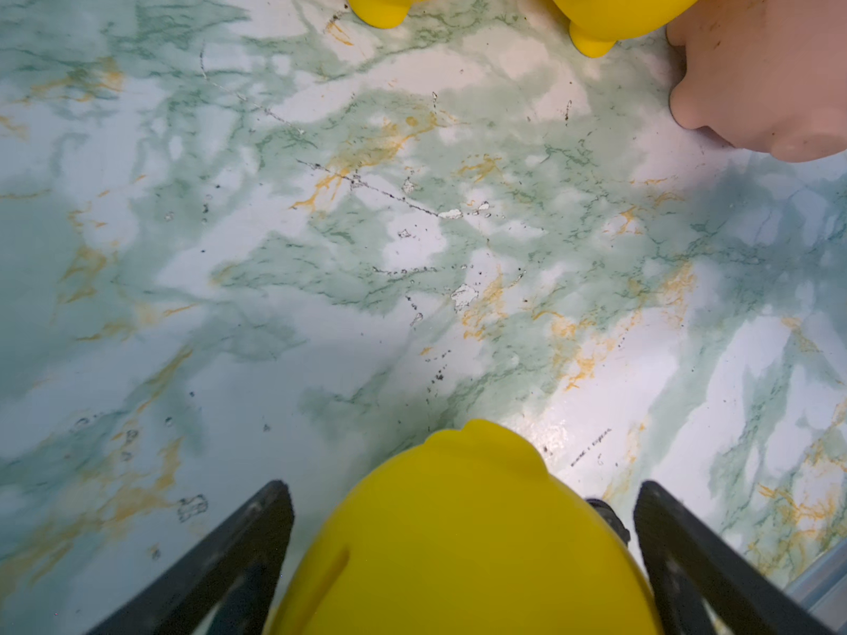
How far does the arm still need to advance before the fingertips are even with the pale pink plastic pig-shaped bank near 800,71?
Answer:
Approx. 12.1 cm.
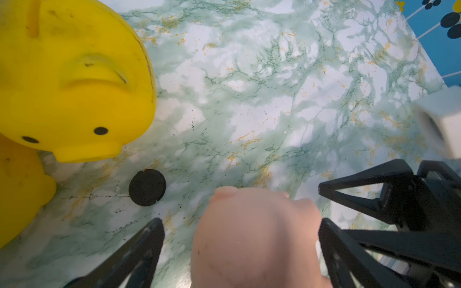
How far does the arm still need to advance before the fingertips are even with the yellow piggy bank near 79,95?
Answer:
Approx. 2.9 cm.
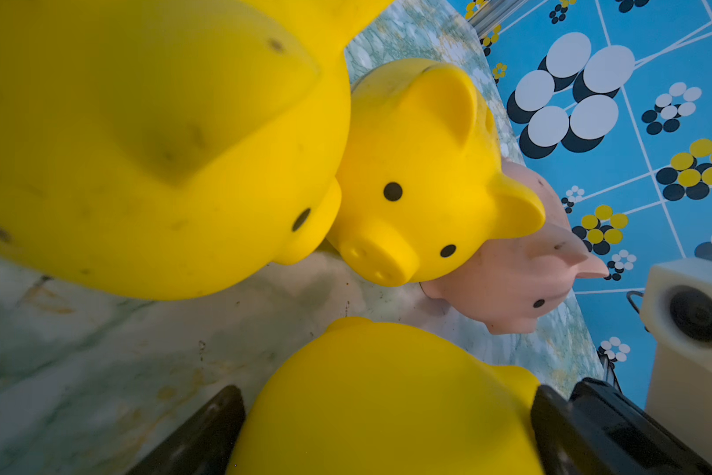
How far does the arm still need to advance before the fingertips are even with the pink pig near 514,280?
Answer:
Approx. 8.8 cm.
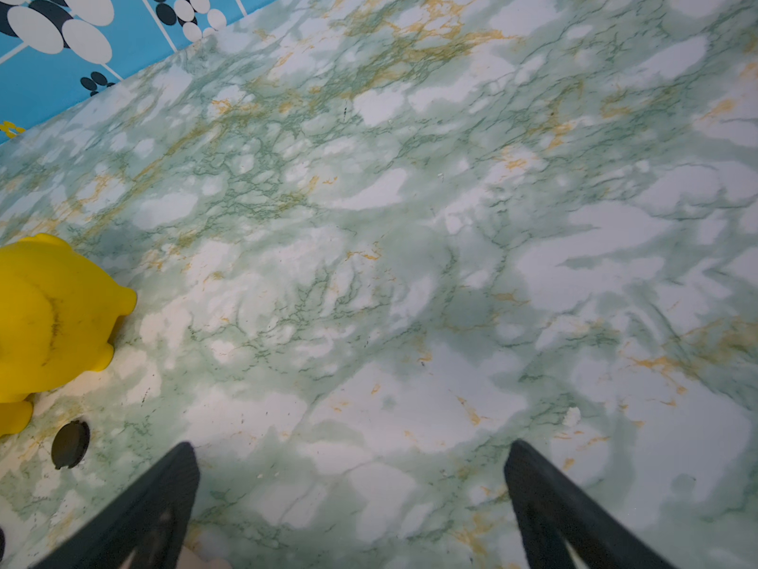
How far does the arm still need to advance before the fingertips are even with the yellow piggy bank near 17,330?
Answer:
Approx. 11.7 cm.
